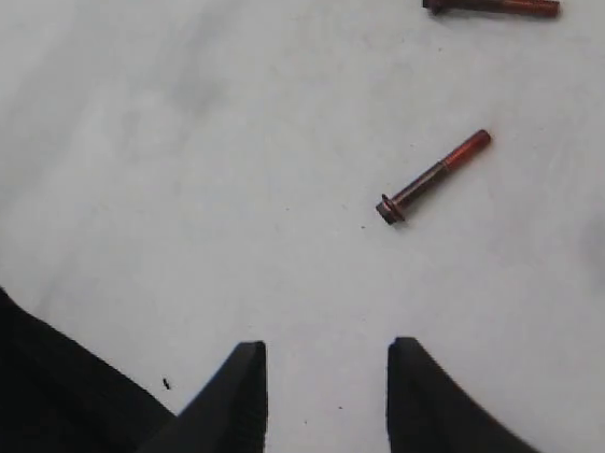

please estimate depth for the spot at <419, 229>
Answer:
Approximately 12.1 inches
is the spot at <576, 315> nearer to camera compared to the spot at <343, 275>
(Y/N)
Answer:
Y
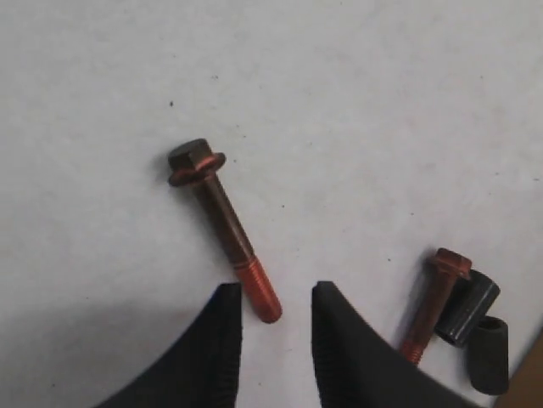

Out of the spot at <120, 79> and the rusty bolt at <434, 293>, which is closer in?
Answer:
The spot at <120, 79>
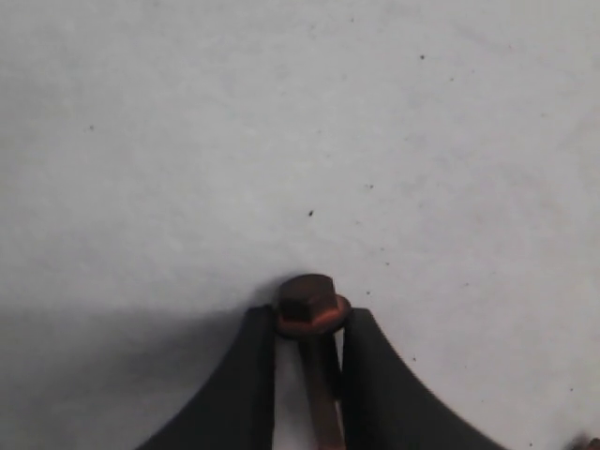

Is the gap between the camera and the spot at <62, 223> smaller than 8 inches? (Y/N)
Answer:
Y
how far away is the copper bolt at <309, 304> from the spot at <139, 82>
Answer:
Approximately 2.5 inches
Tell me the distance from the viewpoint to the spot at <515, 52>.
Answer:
Approximately 5.1 inches
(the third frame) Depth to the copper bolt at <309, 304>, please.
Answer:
Approximately 4.3 inches
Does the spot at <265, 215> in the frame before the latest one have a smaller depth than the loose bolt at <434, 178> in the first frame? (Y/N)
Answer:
Y
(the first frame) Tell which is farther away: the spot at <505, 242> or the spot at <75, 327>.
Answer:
The spot at <75, 327>
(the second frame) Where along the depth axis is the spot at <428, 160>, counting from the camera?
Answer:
Approximately 7.7 inches
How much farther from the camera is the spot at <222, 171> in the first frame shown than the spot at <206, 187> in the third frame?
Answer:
9.9 inches
